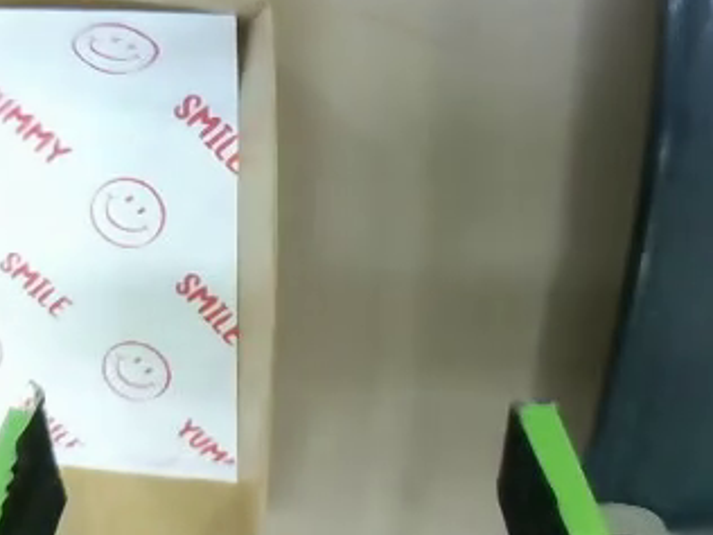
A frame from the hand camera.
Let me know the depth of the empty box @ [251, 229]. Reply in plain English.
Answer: From where the picture was taken, the empty box @ [251, 229] is about 17.9 cm away.
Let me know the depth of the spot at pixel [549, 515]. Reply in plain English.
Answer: From where the picture was taken, the spot at pixel [549, 515] is about 10.9 cm away.
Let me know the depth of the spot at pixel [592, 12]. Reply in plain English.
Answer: From where the picture was taken, the spot at pixel [592, 12] is about 16.4 cm away.
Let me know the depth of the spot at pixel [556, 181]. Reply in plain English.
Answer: From where the picture was taken, the spot at pixel [556, 181] is about 18.0 cm away.
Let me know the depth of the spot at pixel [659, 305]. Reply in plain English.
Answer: From where the picture was taken, the spot at pixel [659, 305] is about 19.0 cm away.
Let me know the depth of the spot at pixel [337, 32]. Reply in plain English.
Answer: From where the picture was taken, the spot at pixel [337, 32] is about 16.6 cm away.
